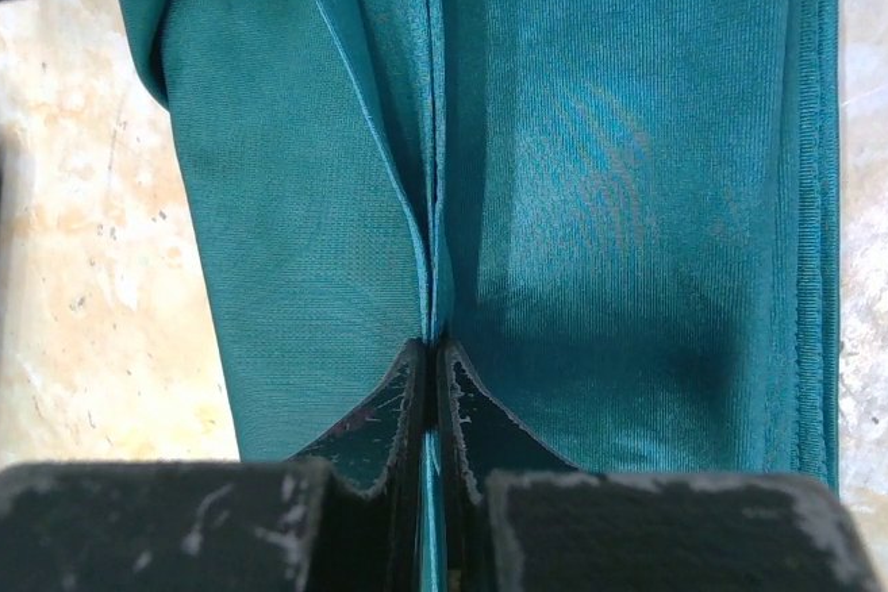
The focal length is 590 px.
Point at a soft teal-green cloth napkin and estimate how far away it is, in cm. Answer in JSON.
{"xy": [507, 129], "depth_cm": 13.1}
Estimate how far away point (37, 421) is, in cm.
26.0
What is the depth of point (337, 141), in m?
0.15
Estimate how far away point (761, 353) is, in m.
0.12
